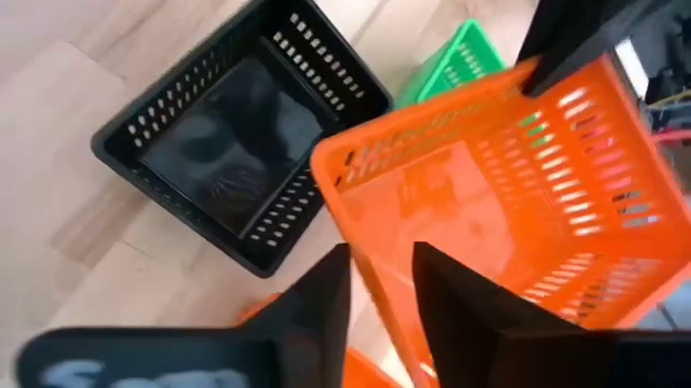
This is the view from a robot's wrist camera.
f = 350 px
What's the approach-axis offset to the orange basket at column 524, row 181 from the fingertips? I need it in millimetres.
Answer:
About 93 mm.
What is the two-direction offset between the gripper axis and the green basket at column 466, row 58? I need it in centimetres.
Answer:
It's 10.0 cm right and 6.1 cm up in the gripper's frame.
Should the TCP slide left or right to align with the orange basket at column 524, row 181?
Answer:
right
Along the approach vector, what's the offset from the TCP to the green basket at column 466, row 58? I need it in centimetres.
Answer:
24.9 cm in the pointing direction.
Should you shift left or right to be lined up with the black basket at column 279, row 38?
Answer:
Pretty sure it's left.
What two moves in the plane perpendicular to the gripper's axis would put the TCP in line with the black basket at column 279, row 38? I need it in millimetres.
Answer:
Move 58 mm left and 73 mm up.
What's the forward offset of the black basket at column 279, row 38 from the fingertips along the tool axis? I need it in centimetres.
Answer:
17.4 cm along the approach axis.
